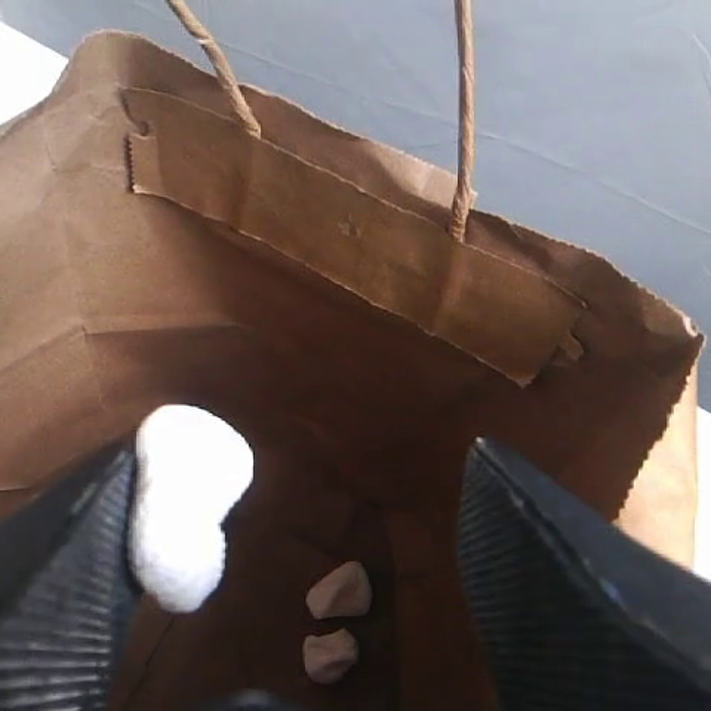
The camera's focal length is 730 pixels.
Question: What's the approach-axis offset to the brown paper bag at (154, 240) from the fingertips? [mm]
Answer: 177 millimetres

Question: How do I reposition the tool tip sideways and up or down so it's aimed at the brown paper bag? [mm]
Answer: 55 millimetres to the left, then 6 millimetres up

